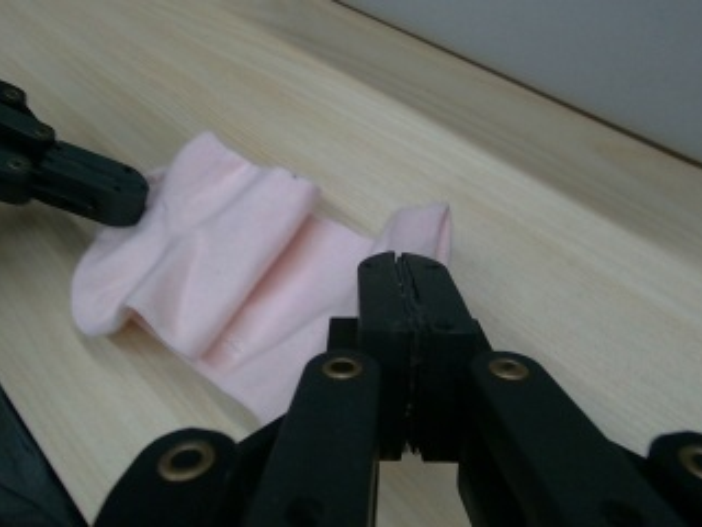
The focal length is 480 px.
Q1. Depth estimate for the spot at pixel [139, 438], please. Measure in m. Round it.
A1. 0.18m.

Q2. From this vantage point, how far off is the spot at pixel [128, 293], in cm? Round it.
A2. 19cm.

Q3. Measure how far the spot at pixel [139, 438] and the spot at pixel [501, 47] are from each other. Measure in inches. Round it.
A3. 9in.

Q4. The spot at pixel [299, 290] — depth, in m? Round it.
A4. 0.19m.

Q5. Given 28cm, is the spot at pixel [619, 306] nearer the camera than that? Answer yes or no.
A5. Yes.

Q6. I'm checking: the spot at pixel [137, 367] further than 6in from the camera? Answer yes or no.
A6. Yes.

